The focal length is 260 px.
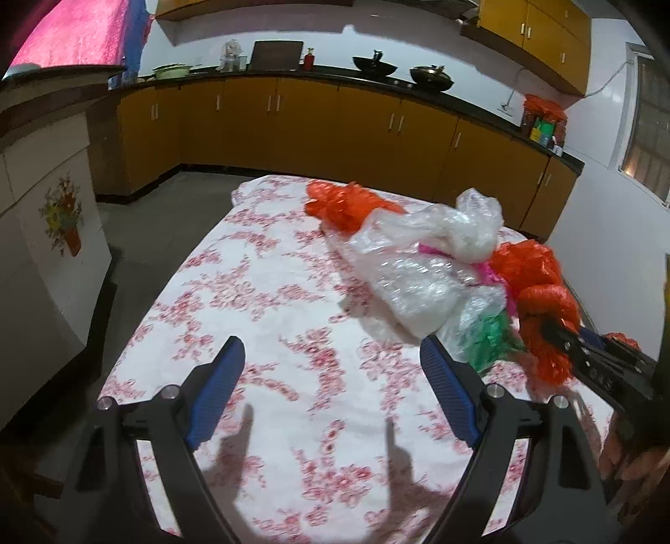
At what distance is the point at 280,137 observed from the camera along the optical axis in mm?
1440

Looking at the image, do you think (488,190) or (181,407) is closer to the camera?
(181,407)

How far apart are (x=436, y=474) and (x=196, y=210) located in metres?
1.47

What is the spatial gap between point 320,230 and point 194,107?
1.74 m

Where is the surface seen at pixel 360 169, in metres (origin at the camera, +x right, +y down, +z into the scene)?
(0.170, -0.666, 1.538)

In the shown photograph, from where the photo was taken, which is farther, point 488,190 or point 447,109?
point 488,190

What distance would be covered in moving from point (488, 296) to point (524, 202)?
1896 mm

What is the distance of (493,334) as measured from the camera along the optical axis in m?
0.17

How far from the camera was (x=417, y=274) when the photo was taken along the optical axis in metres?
0.19

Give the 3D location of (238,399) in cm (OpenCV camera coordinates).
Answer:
(-6.1, 8.1, 14.3)

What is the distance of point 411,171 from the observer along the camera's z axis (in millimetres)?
1502

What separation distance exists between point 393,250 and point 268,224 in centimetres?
17.3

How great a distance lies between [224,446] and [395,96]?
1.63 meters

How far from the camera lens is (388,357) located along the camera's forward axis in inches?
7.40

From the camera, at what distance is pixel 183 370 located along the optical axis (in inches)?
5.86

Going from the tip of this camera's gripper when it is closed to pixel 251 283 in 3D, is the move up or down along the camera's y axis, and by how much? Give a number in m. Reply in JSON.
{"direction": "up", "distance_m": 0.027}

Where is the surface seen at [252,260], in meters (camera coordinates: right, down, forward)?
(-0.082, -0.014, 0.251)

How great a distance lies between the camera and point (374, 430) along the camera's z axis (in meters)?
0.14

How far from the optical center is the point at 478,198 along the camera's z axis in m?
0.23

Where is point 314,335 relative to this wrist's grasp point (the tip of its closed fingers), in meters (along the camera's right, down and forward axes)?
(-0.015, 0.013, 0.064)

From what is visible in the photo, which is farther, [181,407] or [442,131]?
[442,131]

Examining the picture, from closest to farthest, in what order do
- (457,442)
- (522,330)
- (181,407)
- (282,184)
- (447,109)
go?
(181,407), (457,442), (522,330), (282,184), (447,109)

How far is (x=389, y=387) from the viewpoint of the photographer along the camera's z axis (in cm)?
16.8

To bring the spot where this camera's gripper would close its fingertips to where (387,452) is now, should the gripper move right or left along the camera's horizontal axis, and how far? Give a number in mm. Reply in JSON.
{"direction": "right", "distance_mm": 34}

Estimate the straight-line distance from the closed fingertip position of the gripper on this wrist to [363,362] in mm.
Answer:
64

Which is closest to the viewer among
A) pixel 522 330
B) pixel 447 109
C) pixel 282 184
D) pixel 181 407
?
pixel 181 407

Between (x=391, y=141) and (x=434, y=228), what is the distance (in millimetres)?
1453
